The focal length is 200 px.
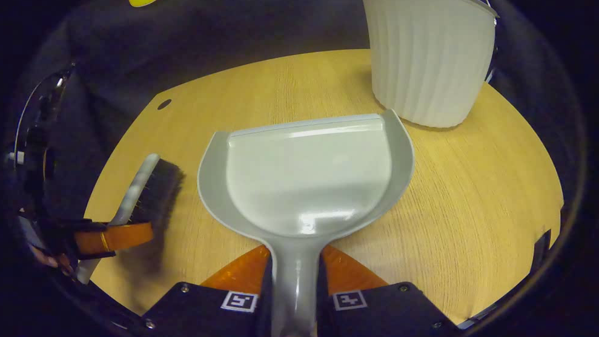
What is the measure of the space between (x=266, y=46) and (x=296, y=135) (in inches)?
18.02

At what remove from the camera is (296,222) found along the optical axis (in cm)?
15.5

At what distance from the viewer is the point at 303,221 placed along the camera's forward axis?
15.5 cm

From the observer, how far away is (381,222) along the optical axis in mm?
168

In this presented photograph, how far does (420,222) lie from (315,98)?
26.9 centimetres

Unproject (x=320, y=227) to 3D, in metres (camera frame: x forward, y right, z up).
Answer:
(0.149, 0.017, -0.054)

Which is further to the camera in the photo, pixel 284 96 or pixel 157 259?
pixel 284 96

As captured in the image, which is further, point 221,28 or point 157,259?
point 221,28

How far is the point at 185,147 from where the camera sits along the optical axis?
0.291 meters

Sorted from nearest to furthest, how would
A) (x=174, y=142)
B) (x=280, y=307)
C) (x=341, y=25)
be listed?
(x=280, y=307) < (x=174, y=142) < (x=341, y=25)

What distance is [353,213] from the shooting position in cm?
15.0

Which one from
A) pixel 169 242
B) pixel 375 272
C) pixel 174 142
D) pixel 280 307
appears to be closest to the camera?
pixel 280 307

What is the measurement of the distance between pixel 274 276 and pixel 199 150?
0.828 feet

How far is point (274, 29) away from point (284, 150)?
476 millimetres

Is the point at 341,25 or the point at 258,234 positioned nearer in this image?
the point at 258,234

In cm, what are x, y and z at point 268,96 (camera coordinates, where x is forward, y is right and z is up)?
(34.3, -6.0, 15.6)

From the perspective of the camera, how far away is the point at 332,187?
0.166 metres

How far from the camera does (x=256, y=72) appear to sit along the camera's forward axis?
1.441 ft

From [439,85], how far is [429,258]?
213 millimetres

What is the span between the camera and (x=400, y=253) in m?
0.144

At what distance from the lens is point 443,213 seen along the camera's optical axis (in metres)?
0.156

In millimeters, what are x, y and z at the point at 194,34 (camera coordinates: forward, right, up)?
(380, -312, 450)

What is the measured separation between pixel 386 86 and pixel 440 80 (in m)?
0.085
